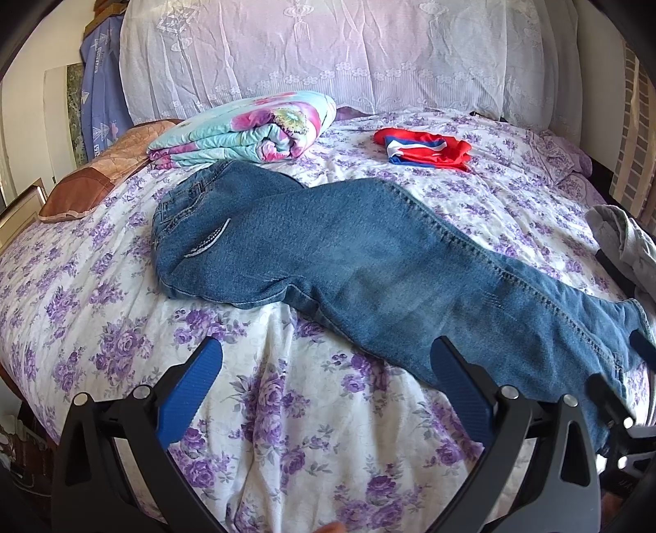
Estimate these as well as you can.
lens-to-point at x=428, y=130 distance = 0.63 meters
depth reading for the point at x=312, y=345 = 0.19 meters
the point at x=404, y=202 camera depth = 0.20 meters
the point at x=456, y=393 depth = 0.08 meters
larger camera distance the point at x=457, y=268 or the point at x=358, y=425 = the point at x=457, y=268
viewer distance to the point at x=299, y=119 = 0.47 meters
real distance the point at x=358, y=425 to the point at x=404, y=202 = 0.17 meters
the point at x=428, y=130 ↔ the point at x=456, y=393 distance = 0.76 meters
